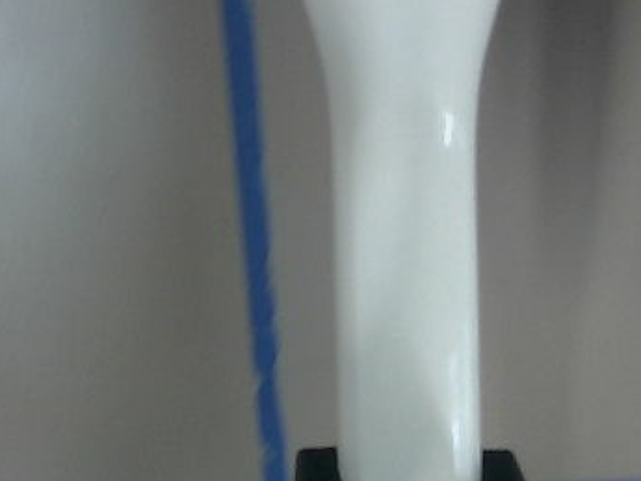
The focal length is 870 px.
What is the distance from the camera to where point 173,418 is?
0.329 m

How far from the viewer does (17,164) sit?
29.1 cm

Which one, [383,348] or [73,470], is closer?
[383,348]

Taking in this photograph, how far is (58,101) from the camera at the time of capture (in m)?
0.284

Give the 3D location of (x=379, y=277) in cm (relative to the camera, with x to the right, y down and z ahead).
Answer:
(0.9, 0.6, 13.6)

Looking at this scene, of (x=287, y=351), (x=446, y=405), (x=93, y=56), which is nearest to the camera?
(x=446, y=405)

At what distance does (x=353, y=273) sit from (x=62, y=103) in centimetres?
17.7

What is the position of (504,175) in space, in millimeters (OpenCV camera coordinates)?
(63, -22, 299)

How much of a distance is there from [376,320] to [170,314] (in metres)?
0.188

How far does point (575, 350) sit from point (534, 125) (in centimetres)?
9.1

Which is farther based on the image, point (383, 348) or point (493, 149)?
point (493, 149)

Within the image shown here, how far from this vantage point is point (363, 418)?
0.137 metres

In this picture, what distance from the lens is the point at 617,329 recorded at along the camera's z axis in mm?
324

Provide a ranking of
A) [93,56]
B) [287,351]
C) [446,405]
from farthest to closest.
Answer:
[287,351] → [93,56] → [446,405]

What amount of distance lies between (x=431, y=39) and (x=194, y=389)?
22.0 cm

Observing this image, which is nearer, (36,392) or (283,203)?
(283,203)

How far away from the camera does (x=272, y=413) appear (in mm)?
329

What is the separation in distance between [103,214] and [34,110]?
0.040 metres

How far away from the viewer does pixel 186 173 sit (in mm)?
294

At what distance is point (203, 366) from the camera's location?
1.053 ft

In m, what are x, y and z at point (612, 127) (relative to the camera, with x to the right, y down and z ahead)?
(0.099, -0.038, 0.295)

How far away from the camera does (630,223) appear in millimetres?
308

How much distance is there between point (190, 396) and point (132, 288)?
0.158 feet
